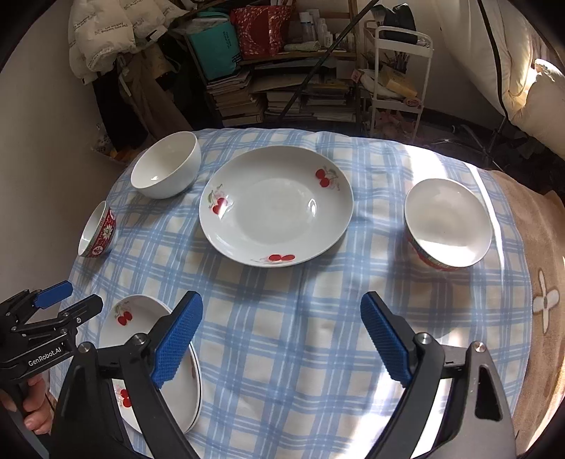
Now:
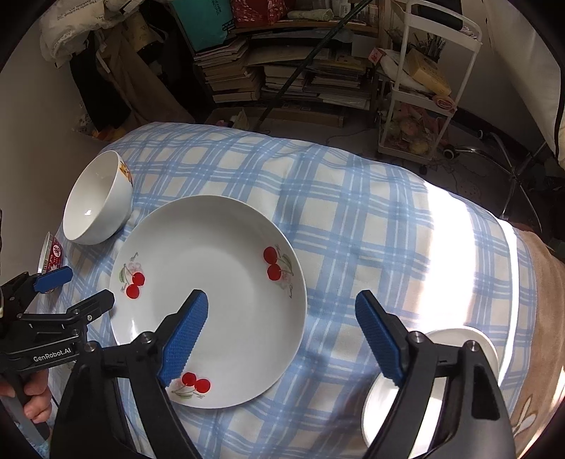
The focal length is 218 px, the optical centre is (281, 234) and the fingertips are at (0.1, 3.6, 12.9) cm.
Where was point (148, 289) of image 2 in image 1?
[230, 209]
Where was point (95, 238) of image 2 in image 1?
[166, 192]
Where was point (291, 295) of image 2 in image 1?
[339, 189]
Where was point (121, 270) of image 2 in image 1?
[209, 194]
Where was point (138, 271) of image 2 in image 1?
[222, 196]
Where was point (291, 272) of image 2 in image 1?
[337, 177]
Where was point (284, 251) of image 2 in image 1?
[330, 167]
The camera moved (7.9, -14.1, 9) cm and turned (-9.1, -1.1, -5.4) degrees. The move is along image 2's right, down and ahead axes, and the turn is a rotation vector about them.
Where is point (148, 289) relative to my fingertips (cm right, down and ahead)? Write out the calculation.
Match in image 1: (230, 209)
Lens distortion: too large to triangulate
Depth by eye ≈ 18.7 cm
Right of the camera ≈ -13.6 cm
Down from the camera ≈ 5.6 cm
From the fingertips = (right, down, depth) − fingertips = (-13.6, 5.6, 18.7) − (0.1, 3.6, 12.9) = (-13.7, 2.0, 5.8) cm
Would the fingertips close on that exact spot? no
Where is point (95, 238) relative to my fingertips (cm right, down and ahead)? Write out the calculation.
Match in image 1: (166, 192)
Lens distortion: too large to triangulate
Depth by eye ≈ 19.7 cm
Right of the camera ≈ -23.1 cm
Down from the camera ≈ 0.6 cm
From the fingertips = (right, down, depth) − fingertips = (-23.1, 0.6, 19.7) − (0.1, 3.6, 12.9) = (-23.2, -3.0, 6.8) cm
Would the fingertips close on that exact spot? no
